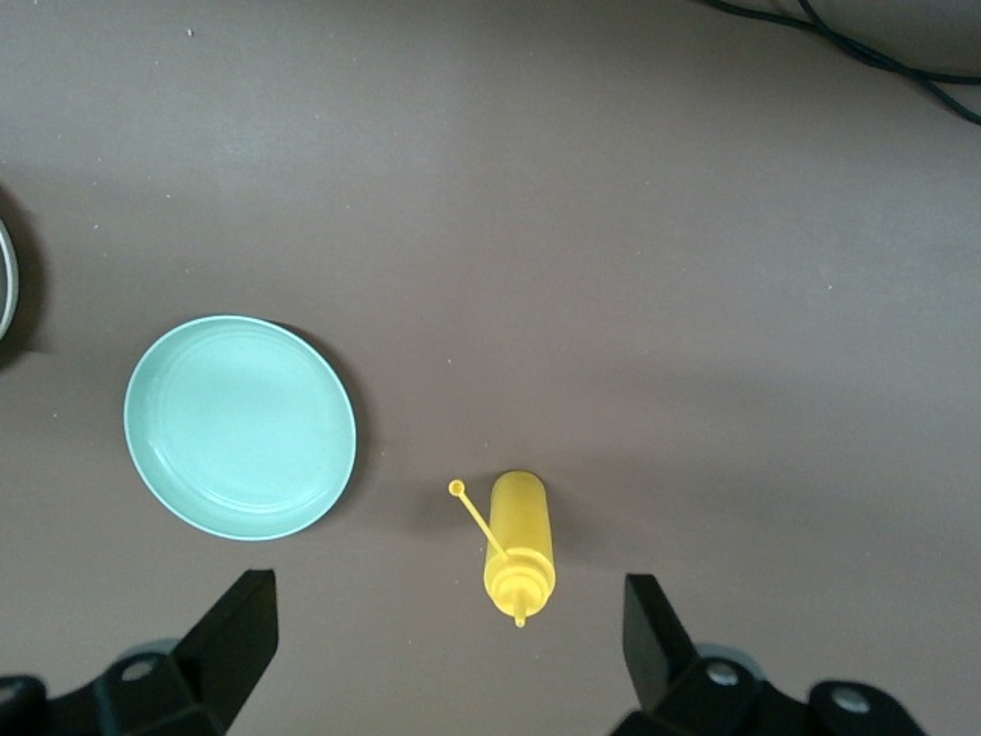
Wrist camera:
[request] Current distance from fingertips to the yellow squeeze bottle (millimeters)? Return JSON.
[reply] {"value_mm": 231}
[request] Please find the distance between the mint-green plate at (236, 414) and the gripper's fingertips. Answer in millimeters. Return JSON.
[reply] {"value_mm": 410}
